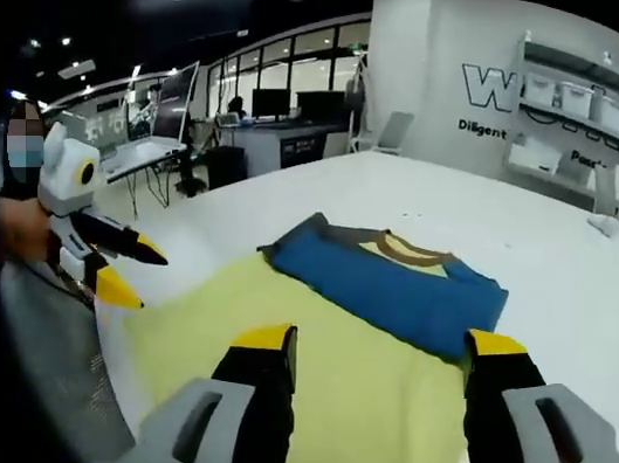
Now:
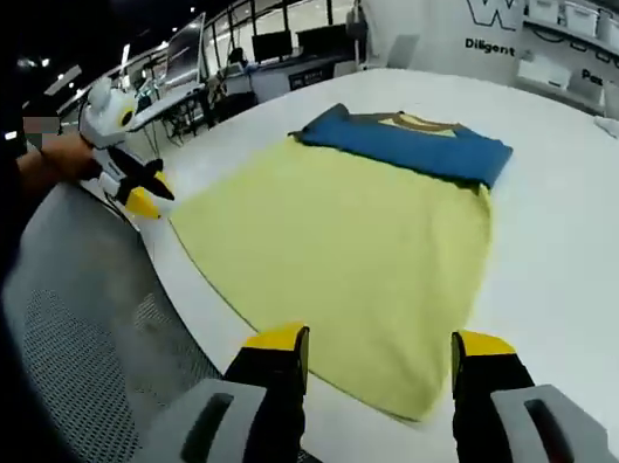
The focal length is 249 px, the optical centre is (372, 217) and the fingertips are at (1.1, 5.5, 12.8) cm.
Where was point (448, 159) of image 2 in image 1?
[434, 320]
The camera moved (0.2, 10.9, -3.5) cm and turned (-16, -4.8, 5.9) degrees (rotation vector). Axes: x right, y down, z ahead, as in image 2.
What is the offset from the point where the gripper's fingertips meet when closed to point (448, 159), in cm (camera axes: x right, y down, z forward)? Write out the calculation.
Match in image 1: (434, 320)
Lens distortion: too large to triangulate
Depth by eye ≈ 30.9 cm
Right of the camera ≈ 10.0 cm
Down from the camera ≈ -7.7 cm
Offset = (right, down, depth) - fingertips = (10.0, -7.7, 30.9) - (1.1, 5.5, 12.8) = (8.9, -13.2, 18.1) cm
Is that point where the fingertips would close? no
